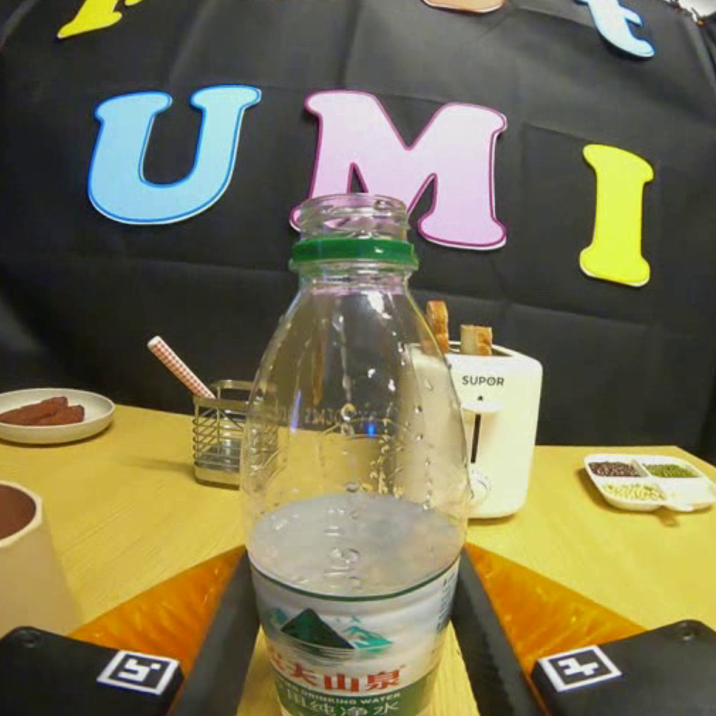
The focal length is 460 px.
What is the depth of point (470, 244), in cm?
68.6
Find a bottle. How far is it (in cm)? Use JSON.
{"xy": [355, 481], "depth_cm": 10.1}
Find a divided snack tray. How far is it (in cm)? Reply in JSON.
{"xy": [645, 481], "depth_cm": 42.4}
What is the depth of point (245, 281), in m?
0.698
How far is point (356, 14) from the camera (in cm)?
64.6
